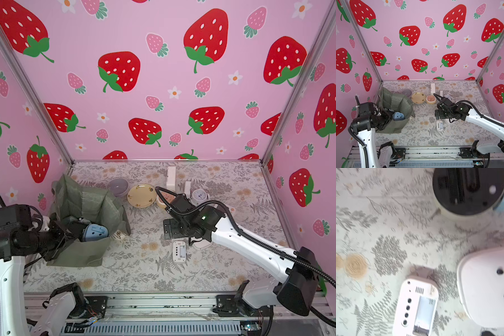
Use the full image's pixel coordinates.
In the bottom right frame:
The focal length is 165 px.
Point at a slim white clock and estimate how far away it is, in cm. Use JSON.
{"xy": [415, 313], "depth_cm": 23.6}
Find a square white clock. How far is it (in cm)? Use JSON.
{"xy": [498, 287], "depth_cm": 20.7}
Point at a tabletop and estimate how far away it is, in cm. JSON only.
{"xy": [345, 247], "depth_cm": 28.5}
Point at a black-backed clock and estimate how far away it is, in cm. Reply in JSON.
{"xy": [468, 181], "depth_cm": 20.1}
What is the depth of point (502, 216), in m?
0.242
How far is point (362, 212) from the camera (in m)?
0.280
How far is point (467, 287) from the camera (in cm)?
21.4
